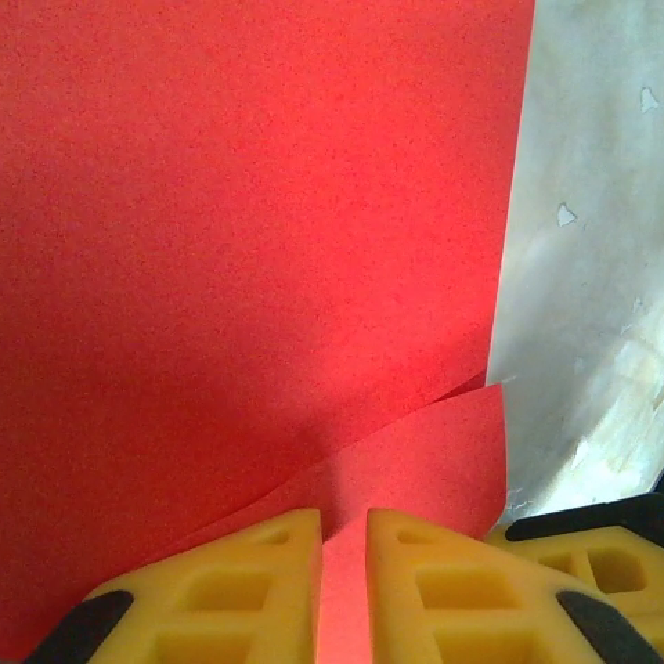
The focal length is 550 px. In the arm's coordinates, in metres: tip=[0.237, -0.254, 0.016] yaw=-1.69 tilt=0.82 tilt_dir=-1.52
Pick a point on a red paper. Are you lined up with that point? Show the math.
Red paper: at (209, 249)
Going straight down, the gripper lands at: (328, 525)
Error right in the image: about -0.019 m
Error up in the image: about 0.051 m
Image right, in the arm's axes = (cos(yaw), sin(yaw)) = (cos(-1.69), sin(-1.69)) = (-0.119, -0.993)
Image up, in the arm's axes = (-sin(yaw), cos(yaw)) = (0.993, -0.119)
Move = error right * image right + error up * image up = -0.019 * (-0.119, -0.993) + 0.051 * (0.993, -0.119) = (0.053, 0.013) m
New position = tip + move = (0.237, -0.254) + (0.053, 0.013) = (0.290, -0.241) m
Distance to move = sqrt(0.053^2 + 0.013^2) = 0.055 m
Lined up (within 0.02 m)? 0.055 >= 0.02, so no
